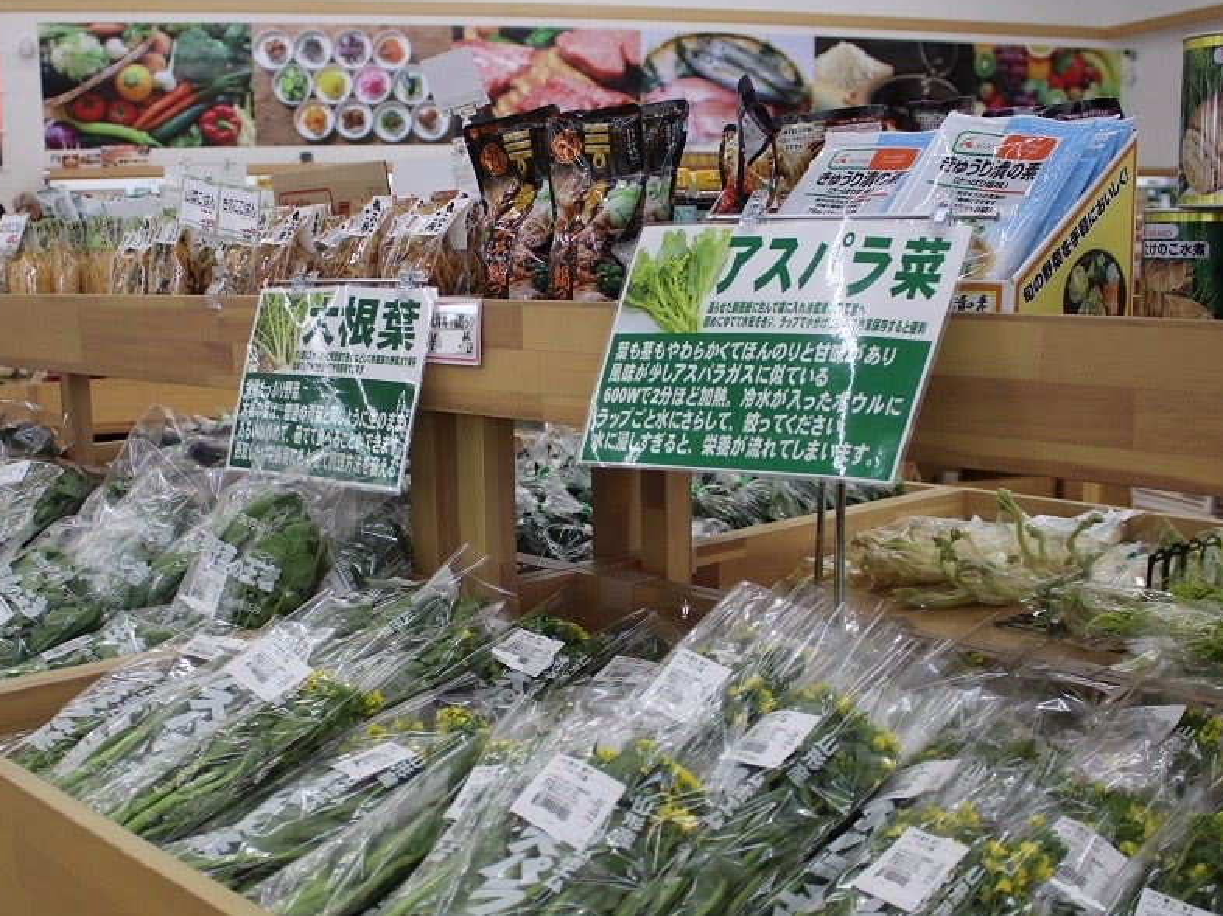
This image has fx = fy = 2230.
(1) What's the z-distance of the cardboard box @ (1071,251) from the camera (metres)?
Solution: 1.61
(2) How far from the hanging price card @ (775,347) is the dried food package @ (996,182) (metres)?
Solution: 0.22
(3) What's the depth to the hanging price card @ (775,347) (metres)?
Solution: 1.55
(4) From the camera, how far is the plastic-wrapped vegetable bundle @ (391,753) (metres)?
Solution: 1.75
(5) Depth of the spot at pixel (685,843) from the viewer (metres)?
Solution: 1.55
(6) Depth reading at the small vegetable package @ (599,828) (metres)?
Solution: 1.55
(7) Compute the norm of the vector from the plastic-wrapped vegetable bundle @ (391,753) to the cardboard box @ (1071,251). Give it in metres.
Solution: 0.64
